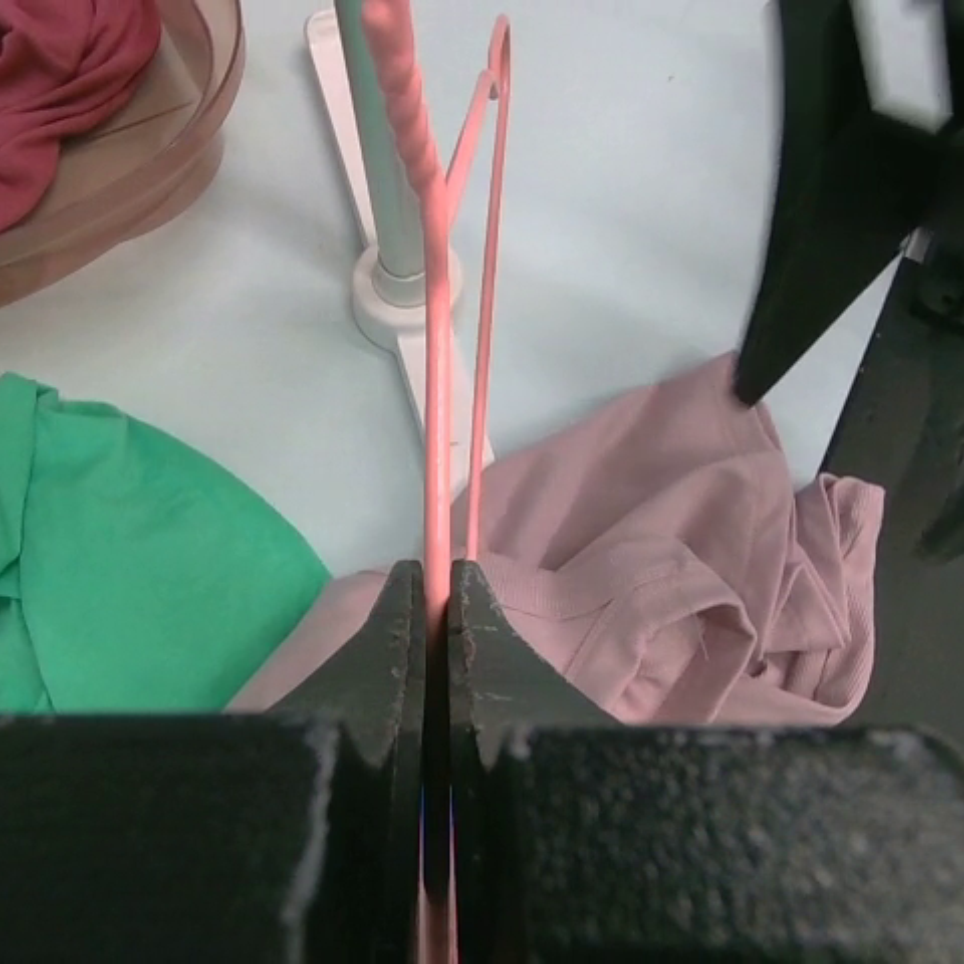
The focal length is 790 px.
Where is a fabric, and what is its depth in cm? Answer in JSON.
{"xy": [657, 561], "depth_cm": 32.1}
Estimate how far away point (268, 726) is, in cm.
3.5
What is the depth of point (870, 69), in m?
0.203
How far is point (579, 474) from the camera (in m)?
0.367
